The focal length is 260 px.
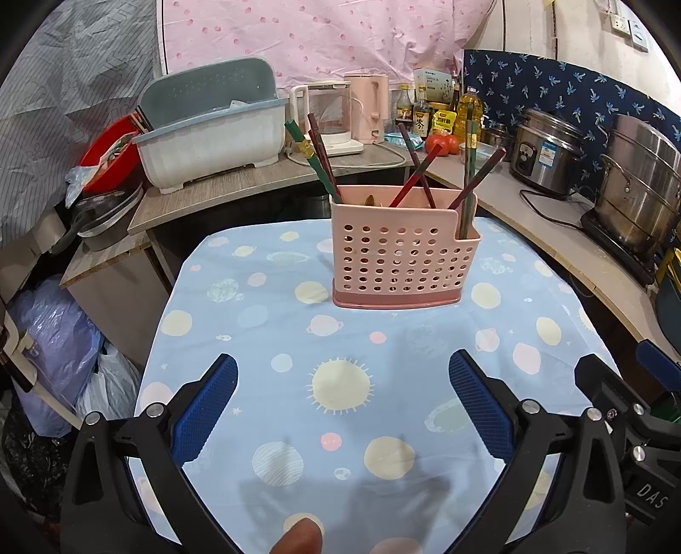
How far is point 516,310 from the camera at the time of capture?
334mm

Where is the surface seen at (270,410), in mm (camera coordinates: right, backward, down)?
(-73, -240, 138)

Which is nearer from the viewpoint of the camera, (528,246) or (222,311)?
(222,311)

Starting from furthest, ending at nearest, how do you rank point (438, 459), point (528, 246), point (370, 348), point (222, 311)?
point (528, 246) > point (222, 311) > point (370, 348) > point (438, 459)

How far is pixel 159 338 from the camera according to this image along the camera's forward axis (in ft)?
0.944

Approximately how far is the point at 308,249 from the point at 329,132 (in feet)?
1.440

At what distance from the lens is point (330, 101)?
2.644 feet

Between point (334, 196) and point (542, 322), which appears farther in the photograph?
point (542, 322)

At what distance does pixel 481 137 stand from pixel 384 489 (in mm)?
1161

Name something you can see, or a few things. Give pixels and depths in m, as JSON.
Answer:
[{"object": "light-blue planet-print tablecloth", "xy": [263, 306], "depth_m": 0.351}, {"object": "perforated pink plastic utensil holder", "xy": [402, 260], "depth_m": 0.299}]

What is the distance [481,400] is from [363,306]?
0.273 metres

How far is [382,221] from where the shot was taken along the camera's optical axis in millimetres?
268

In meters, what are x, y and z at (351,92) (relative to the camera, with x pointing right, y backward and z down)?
(0.033, -0.673, -0.574)

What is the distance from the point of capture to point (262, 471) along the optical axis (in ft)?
0.620

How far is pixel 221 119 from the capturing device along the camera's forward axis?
480 mm

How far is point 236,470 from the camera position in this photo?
186 millimetres

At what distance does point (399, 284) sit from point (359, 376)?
124 millimetres

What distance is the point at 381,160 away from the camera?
2.159 ft
